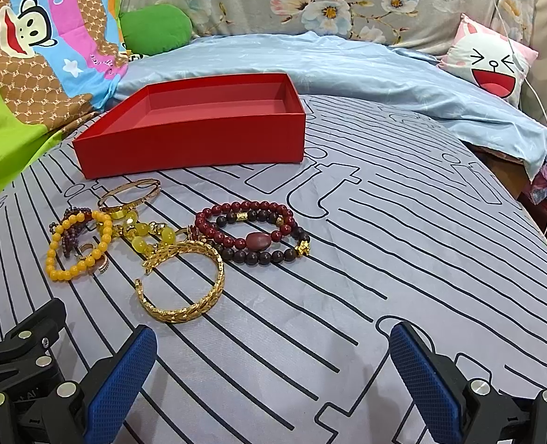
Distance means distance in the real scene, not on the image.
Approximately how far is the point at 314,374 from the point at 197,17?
1.441 metres

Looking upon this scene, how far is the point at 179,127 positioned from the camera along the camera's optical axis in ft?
0.805

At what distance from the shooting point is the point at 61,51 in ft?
1.497

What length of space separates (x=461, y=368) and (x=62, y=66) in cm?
79.5

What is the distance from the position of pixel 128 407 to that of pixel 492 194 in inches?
13.71

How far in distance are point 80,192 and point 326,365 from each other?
28.2cm

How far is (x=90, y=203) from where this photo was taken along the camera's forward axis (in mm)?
238

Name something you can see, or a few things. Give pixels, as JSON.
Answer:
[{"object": "gold cuff bracelet", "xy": [183, 282]}]

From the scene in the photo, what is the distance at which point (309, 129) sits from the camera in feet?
1.155

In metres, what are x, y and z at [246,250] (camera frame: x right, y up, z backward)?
(-0.017, -0.018, -0.186)

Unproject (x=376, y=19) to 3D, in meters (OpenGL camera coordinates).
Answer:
(0.458, 0.931, -1.017)

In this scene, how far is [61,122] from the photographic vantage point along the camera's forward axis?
420mm

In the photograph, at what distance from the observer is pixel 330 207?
0.226 meters

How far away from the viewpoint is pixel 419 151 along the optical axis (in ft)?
1.038

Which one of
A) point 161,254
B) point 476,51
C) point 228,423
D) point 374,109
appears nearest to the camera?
point 228,423

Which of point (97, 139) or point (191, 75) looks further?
point (191, 75)

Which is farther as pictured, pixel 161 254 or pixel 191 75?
pixel 191 75

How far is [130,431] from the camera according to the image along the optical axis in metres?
0.096
